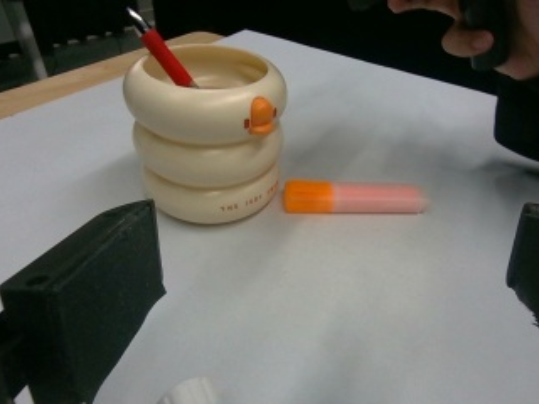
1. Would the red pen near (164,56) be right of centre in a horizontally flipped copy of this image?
Yes
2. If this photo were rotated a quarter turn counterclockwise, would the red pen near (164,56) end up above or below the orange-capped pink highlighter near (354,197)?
Below
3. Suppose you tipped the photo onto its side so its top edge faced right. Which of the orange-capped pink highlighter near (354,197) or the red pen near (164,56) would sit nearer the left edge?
The orange-capped pink highlighter
